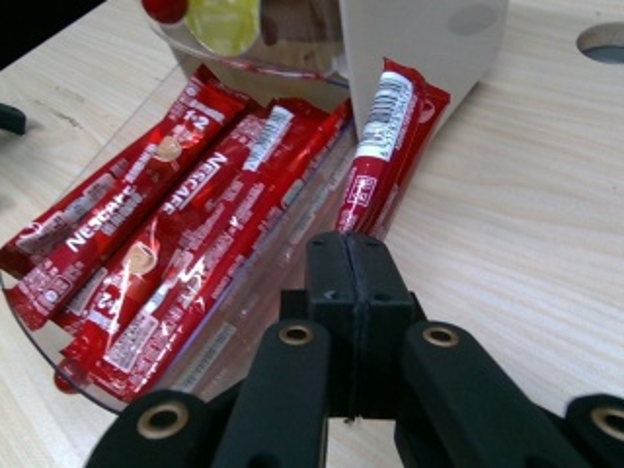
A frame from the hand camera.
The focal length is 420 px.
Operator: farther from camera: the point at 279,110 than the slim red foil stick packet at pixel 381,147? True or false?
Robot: true
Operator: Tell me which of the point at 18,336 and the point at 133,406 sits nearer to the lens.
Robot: point at 133,406
